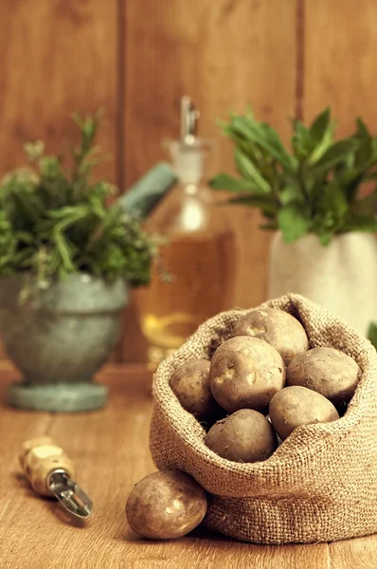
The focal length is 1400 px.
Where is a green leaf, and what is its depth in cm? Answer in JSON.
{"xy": [263, 139], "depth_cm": 135.0}
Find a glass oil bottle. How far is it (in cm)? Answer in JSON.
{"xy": [187, 250], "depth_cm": 145.8}
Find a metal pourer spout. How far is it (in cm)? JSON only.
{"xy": [188, 120], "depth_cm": 147.7}
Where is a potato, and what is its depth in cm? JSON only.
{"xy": [166, 505], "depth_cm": 94.2}
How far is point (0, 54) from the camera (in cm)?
163.8
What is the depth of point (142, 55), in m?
1.63
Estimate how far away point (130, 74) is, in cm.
163.2
